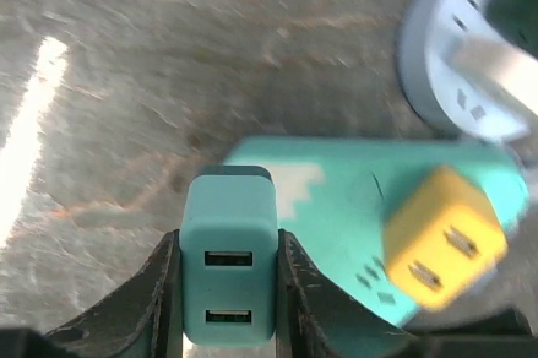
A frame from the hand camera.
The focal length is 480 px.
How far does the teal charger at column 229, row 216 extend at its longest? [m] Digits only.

0.056

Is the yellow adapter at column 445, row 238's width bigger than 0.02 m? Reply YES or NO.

YES.

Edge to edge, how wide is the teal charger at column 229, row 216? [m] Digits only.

0.025

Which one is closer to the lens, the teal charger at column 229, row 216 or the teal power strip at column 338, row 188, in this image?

teal charger

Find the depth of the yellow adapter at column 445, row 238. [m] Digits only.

0.165

